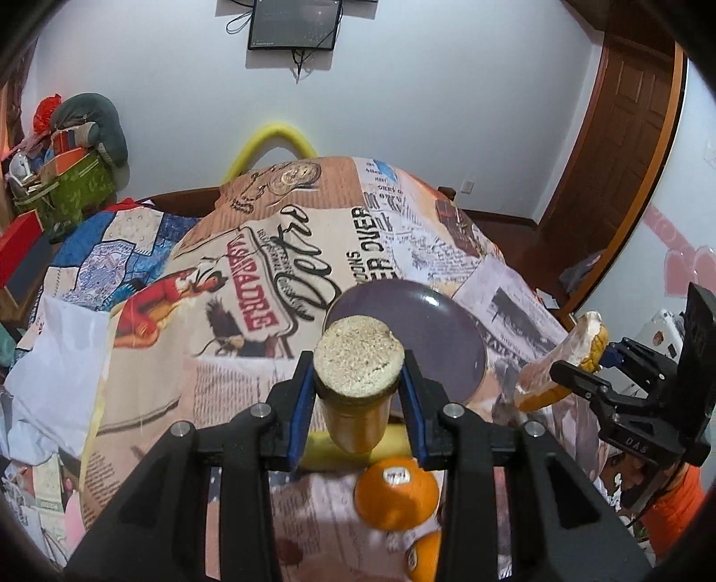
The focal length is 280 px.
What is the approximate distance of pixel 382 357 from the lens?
97 mm

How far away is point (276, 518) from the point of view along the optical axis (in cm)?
15.7

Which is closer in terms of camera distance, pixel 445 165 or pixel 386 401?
pixel 386 401

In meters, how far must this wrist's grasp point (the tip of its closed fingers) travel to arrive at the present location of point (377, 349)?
0.04

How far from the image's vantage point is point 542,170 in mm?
1688

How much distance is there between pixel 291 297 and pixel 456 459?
0.31 meters

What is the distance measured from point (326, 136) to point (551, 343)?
1.36m

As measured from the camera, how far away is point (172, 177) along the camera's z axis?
3.824 feet

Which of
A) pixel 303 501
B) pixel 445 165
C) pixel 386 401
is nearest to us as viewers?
pixel 386 401

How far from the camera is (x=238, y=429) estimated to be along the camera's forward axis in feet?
0.22

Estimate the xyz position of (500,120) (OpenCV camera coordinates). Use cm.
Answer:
(90.1, -107.5, 134.8)

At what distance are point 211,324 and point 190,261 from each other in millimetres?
212

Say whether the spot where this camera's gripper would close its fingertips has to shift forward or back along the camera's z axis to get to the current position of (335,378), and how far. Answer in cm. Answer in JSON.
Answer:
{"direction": "back", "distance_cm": 3.9}

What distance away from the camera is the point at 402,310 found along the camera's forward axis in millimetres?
347

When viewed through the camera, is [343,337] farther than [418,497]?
No

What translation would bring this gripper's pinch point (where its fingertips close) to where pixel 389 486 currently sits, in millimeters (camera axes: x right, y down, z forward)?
(22, 107, 29)

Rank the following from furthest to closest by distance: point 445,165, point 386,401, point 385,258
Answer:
point 445,165 > point 385,258 > point 386,401

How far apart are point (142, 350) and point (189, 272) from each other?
5.40 inches

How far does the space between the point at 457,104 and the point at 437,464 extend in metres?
1.71

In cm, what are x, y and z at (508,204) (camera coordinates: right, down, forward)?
(120.0, -67.9, 190.4)

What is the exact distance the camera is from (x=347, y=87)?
109.9cm

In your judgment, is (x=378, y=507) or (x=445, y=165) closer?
(x=378, y=507)

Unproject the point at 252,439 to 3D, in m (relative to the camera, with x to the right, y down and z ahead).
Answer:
(-0.029, 0.041, 0.063)

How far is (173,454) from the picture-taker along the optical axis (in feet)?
0.17

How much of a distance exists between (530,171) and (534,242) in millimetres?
578

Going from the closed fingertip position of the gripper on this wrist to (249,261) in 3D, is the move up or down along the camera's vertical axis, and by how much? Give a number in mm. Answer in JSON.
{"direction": "up", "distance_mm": 74}

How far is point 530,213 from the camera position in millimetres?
2020
